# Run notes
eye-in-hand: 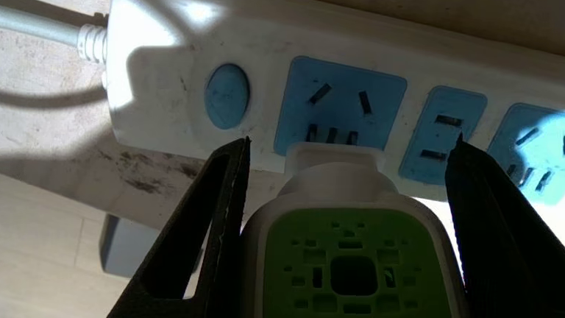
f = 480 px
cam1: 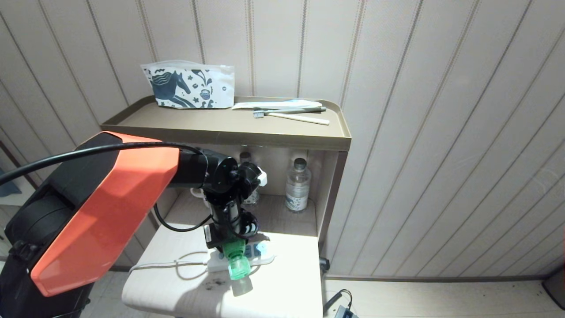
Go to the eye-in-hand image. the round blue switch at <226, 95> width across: 1.3 centimetres
